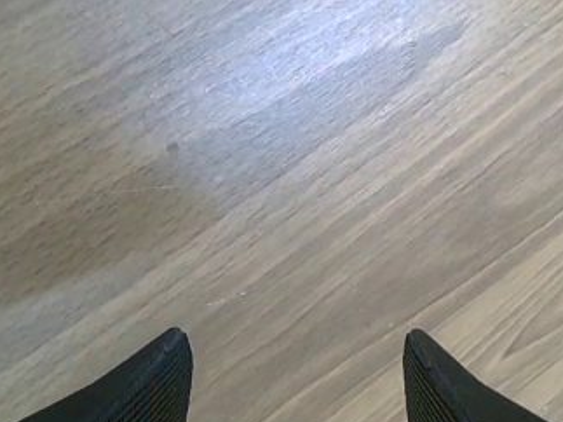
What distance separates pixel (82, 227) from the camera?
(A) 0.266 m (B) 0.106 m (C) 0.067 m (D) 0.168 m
D
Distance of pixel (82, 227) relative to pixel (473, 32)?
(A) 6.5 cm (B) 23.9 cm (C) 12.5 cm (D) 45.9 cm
C
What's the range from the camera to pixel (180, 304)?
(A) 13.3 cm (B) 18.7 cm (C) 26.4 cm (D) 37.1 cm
B
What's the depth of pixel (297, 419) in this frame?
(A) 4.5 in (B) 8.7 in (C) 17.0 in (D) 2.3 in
B
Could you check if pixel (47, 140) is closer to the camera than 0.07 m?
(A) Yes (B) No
B
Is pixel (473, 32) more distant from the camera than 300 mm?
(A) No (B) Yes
A
